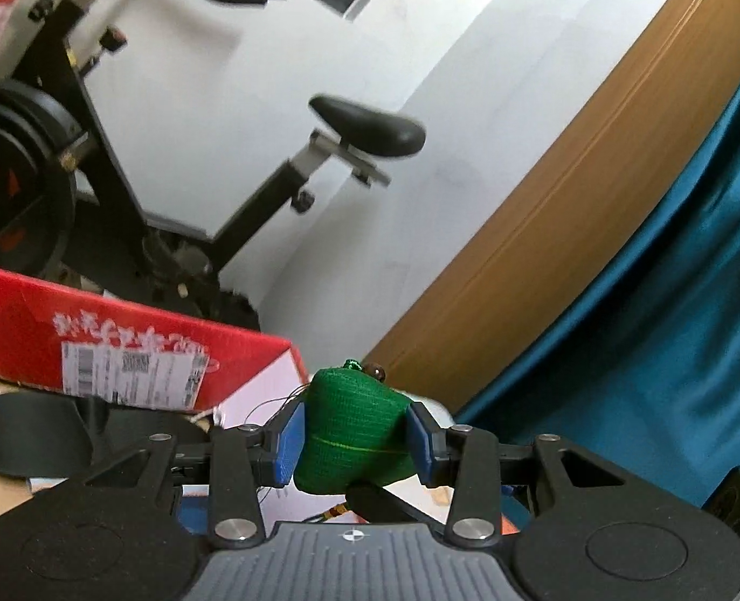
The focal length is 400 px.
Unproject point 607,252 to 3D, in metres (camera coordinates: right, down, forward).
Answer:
(0.503, -0.104, 0.744)

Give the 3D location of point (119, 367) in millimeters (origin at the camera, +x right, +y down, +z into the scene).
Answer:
(-201, 52, 276)

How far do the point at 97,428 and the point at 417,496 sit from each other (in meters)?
0.391

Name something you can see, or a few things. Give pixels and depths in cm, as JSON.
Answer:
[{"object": "open red cardboard box", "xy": [120, 351], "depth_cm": 26.9}, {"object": "black exercise bike", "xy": [256, 207], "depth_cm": 78.7}, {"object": "teal curtain", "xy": [686, 302], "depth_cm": 46.3}, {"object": "green fabric pouch", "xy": [354, 432], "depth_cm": 13.3}]

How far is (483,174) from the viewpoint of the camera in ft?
2.372

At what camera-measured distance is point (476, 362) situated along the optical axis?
830 millimetres

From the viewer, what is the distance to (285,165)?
758 mm

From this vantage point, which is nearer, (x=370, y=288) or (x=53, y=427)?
(x=53, y=427)

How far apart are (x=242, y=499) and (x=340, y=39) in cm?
104.7

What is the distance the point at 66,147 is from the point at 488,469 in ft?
2.618

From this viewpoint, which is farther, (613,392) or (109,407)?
(613,392)

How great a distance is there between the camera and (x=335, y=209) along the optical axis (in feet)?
3.651

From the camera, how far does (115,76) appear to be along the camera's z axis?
69.9 centimetres

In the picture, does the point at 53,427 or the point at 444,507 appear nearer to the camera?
the point at 53,427

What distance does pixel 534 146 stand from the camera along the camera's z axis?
63.9cm

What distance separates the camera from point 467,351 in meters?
0.789

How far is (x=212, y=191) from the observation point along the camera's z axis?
988mm
